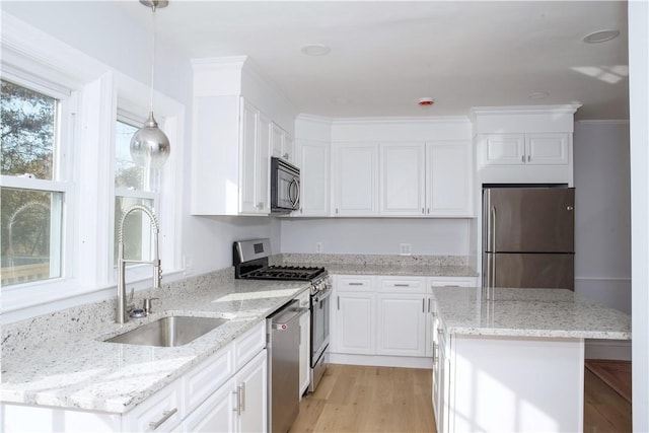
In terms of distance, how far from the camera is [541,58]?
9.01 ft

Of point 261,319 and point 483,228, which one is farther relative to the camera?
point 483,228

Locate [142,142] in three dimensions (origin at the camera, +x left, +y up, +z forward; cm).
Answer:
(74, 30, 182)

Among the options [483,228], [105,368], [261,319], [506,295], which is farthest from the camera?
[483,228]

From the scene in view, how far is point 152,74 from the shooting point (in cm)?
235

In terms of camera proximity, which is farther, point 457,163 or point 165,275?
point 457,163

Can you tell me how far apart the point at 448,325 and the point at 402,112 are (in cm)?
256

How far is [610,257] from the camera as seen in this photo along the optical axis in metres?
4.42

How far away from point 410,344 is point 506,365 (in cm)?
202

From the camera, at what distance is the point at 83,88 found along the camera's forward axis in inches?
78.7

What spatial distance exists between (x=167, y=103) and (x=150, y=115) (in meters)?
0.74

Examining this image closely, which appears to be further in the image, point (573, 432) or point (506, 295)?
point (506, 295)

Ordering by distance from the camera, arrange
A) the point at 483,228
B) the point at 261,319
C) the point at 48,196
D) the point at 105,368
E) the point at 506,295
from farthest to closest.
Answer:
the point at 483,228 → the point at 506,295 → the point at 261,319 → the point at 48,196 → the point at 105,368

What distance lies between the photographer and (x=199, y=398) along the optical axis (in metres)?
1.62

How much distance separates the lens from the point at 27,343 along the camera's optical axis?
5.26 ft

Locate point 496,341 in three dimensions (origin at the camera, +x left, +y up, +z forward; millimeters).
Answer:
(-807, -586, 2096)

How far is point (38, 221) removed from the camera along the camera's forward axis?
182 centimetres

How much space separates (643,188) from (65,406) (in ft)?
6.35

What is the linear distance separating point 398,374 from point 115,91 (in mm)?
3137

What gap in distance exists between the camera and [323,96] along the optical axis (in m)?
3.66

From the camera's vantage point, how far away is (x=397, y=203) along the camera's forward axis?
4375mm

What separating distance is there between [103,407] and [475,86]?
310cm

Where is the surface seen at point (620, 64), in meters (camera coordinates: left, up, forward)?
(-1.87, 0.96, 2.82)
